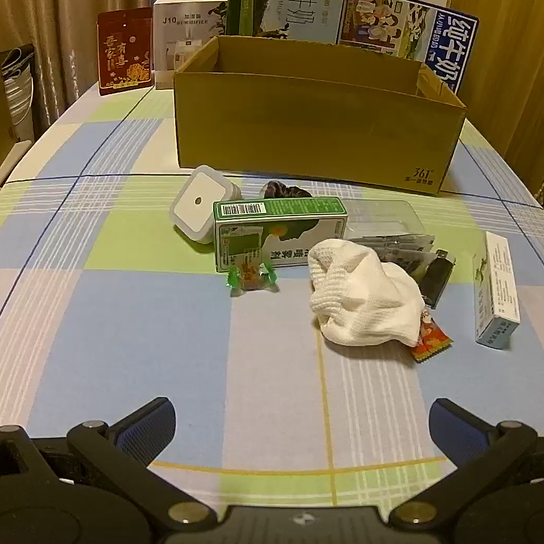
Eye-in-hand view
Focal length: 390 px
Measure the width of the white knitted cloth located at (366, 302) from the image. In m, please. 0.085 m wide.
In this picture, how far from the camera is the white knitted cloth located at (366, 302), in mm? The white knitted cloth located at (366, 302) sits about 277 mm away.
